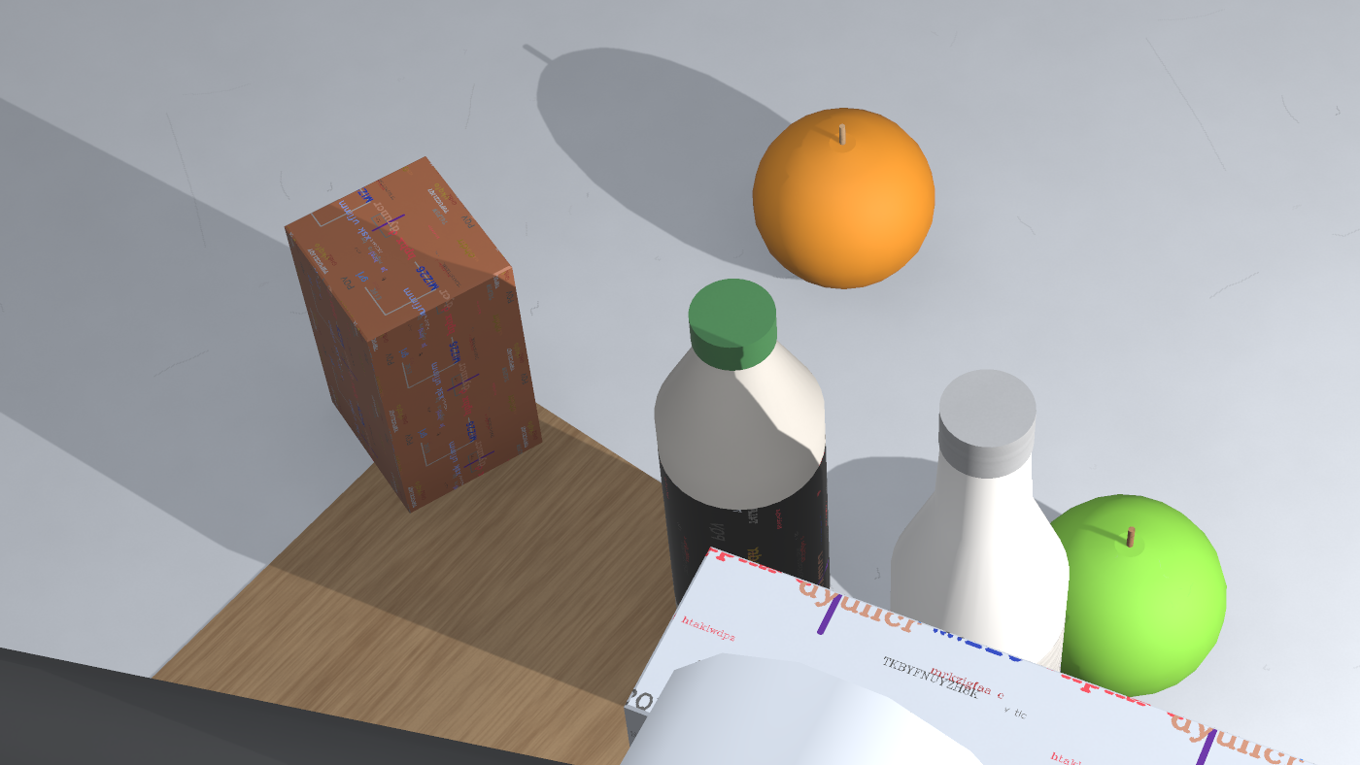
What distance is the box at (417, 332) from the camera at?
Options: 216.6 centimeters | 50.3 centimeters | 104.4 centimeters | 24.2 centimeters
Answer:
104.4 centimeters
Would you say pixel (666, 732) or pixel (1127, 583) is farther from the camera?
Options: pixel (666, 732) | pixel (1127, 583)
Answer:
pixel (1127, 583)
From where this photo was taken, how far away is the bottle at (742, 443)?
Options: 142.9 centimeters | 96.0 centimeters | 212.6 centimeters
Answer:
96.0 centimeters
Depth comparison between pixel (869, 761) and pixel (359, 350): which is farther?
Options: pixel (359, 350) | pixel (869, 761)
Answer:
pixel (359, 350)
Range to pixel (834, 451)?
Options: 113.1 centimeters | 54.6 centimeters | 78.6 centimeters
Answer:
113.1 centimeters
